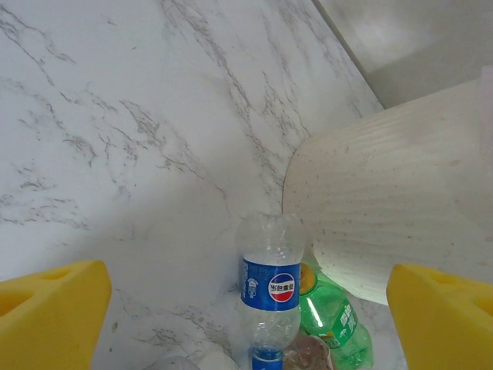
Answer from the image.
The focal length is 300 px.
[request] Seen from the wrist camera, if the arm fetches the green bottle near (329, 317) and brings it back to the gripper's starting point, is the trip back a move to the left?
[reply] yes
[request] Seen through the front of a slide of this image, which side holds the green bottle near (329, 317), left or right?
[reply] right
